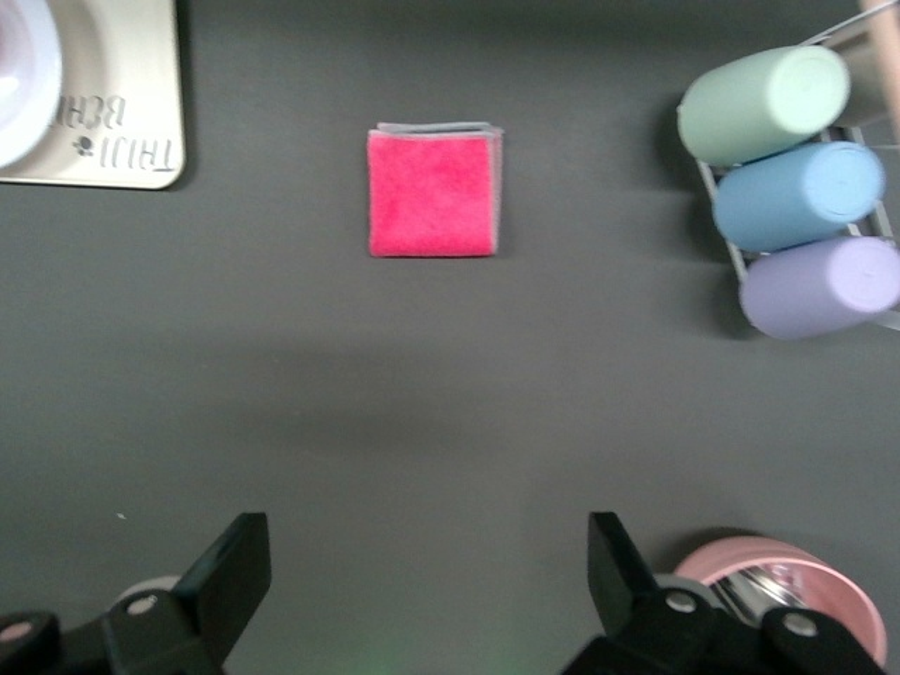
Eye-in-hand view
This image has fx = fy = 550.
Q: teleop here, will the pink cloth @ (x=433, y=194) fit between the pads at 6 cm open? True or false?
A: False.
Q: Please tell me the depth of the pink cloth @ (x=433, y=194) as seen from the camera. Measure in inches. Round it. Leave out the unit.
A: 20
